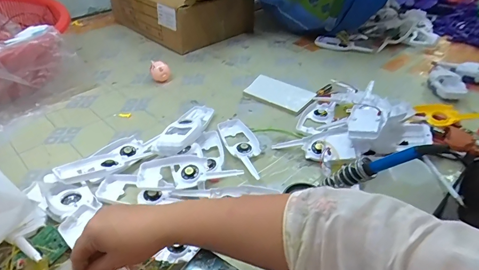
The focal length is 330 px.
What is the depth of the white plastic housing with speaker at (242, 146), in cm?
60.7
